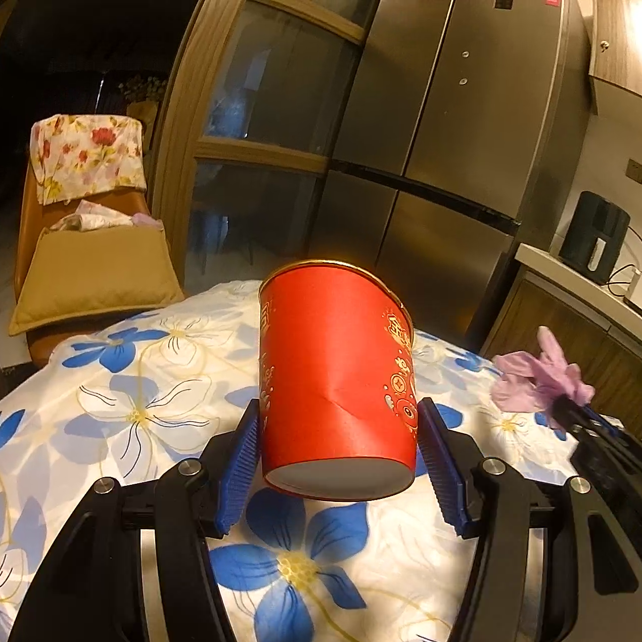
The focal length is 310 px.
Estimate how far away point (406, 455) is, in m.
0.089
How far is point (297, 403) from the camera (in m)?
0.091
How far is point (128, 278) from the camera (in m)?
0.551
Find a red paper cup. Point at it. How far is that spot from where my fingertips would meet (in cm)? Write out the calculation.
Where the fingertips would meet: at (340, 412), depth ≈ 13.1 cm
Red paper cup: at (336, 374), depth ≈ 9.6 cm
Ahead = object depth - fingertip depth = 9.6 - 13.1 = -3.5 cm
Right of the fingertips ≈ -0.1 cm
Down from the fingertips ≈ -2.1 cm
Distance = sqrt(ahead^2 + right^2 + down^2) = sqrt((-3.5)^2 + (-0.1)^2 + (-2.1)^2) = 4.1 cm
